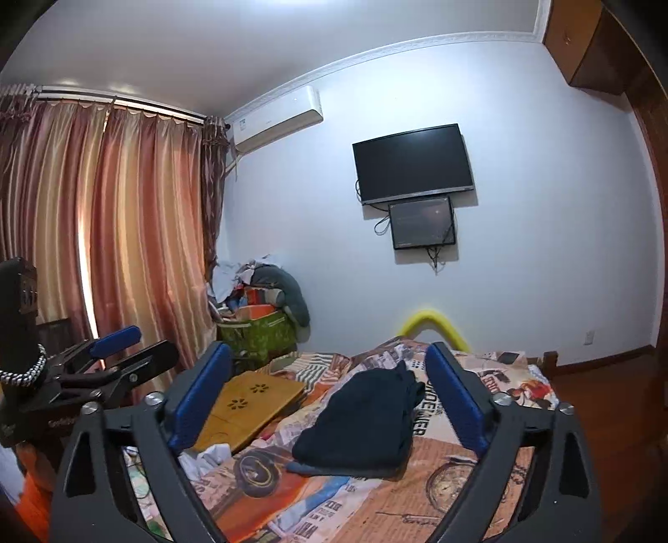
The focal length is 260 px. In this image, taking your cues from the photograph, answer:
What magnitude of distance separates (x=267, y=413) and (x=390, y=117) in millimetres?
1828

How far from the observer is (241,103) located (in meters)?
1.93

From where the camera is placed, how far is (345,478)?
38.6cm

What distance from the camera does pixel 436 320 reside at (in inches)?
60.24

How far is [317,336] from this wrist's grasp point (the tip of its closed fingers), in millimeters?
1903

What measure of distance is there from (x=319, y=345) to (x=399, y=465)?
5.407 feet

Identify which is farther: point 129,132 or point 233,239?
point 233,239

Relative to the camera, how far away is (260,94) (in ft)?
6.06

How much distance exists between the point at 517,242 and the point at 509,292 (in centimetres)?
31.4

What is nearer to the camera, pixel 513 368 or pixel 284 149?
pixel 513 368

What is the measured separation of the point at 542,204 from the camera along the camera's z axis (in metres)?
1.12

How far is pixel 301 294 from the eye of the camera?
190.5cm

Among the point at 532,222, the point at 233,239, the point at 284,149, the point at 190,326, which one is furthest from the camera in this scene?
the point at 233,239

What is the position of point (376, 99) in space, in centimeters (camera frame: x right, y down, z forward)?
(35.6, -126.8, 150.8)

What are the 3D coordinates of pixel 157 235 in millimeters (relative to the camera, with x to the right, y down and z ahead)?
(-1216, -297, 1547)

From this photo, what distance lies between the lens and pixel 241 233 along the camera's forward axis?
2.23 metres

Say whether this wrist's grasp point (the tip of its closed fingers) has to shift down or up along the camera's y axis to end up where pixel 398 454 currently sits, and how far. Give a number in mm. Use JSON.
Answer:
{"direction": "down", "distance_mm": 274}

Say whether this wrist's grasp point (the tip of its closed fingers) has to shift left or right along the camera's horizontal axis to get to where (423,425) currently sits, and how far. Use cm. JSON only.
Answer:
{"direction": "right", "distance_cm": 22.8}

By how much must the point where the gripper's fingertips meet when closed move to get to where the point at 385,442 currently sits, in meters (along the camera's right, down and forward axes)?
(0.107, 0.268, 0.267)

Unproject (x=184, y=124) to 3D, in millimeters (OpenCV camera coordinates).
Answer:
(-1285, -1377, 1777)

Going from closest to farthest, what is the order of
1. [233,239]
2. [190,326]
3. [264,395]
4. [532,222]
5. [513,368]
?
[513,368], [264,395], [532,222], [190,326], [233,239]

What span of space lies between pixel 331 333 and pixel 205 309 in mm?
981

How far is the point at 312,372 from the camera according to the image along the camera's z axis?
114.1 centimetres

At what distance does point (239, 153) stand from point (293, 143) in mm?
598

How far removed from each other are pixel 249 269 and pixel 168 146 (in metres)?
1.27

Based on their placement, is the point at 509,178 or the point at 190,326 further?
the point at 190,326

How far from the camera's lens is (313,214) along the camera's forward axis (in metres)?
1.86
